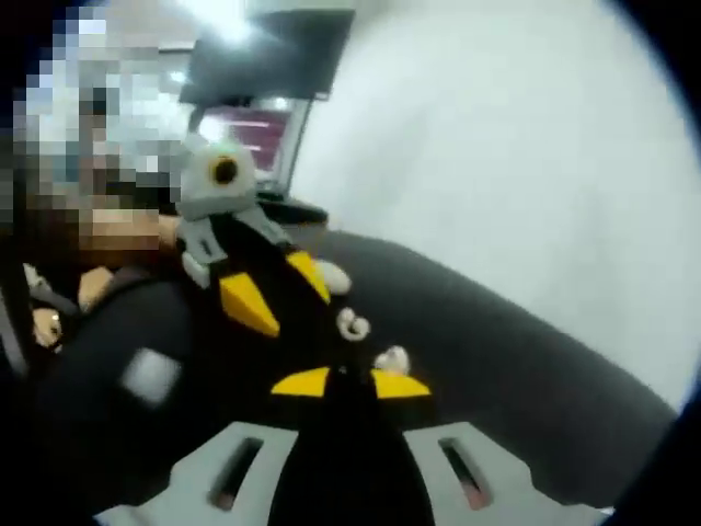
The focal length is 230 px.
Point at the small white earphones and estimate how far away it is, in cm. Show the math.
Pixel: (353, 323)
Edges: (337, 316), (366, 336)
Apparent size = √((366 − 337)² + (336 − 316)²) = 35 px
Physical size ≈ 3.1 cm
Distance = focal length × physical size ÷ apparent size = 230 × 3.1 ÷ 35 = 20.4 cm
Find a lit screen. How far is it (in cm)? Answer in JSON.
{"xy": [254, 129], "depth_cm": 60.6}
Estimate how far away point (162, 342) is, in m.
0.11
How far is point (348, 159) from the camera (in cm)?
120.4
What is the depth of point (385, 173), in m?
0.93
